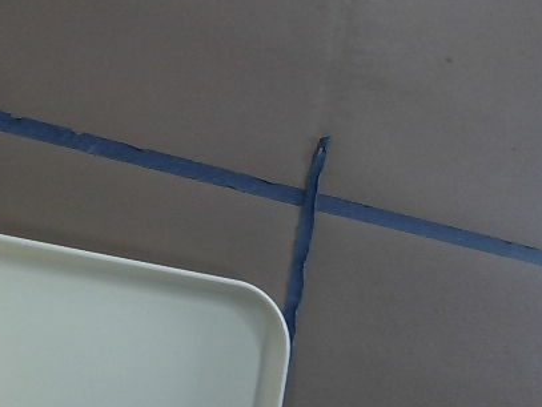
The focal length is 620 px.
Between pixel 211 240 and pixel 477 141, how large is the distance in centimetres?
18.7

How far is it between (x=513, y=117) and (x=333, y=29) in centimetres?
13.6

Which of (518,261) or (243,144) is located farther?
(518,261)

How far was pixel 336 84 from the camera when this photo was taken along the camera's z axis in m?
0.372

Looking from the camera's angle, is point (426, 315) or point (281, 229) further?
point (426, 315)

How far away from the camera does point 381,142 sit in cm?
37.9

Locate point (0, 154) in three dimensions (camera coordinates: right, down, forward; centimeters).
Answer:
(-13.4, -2.4, 29.7)

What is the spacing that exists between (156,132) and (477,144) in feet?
0.677

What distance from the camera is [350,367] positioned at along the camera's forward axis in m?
0.355

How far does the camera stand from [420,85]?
0.394 meters

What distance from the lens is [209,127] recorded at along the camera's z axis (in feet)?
1.113

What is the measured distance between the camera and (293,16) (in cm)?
36.6

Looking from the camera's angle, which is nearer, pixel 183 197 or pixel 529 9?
pixel 183 197

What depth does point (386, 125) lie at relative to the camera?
0.381m

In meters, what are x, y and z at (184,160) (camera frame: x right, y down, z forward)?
(-0.047, -0.023, 0.332)

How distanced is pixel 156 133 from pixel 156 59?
0.042 meters

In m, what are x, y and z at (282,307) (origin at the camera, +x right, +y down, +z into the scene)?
(0.006, 0.057, 0.344)

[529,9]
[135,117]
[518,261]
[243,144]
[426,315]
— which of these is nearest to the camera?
[135,117]

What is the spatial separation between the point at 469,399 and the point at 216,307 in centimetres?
16.6

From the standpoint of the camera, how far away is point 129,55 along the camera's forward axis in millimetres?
327

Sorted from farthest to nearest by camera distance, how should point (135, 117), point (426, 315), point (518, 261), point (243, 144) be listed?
point (518, 261) > point (426, 315) > point (243, 144) > point (135, 117)

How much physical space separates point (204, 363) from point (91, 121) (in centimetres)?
13.9

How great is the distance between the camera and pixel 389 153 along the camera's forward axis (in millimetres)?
380
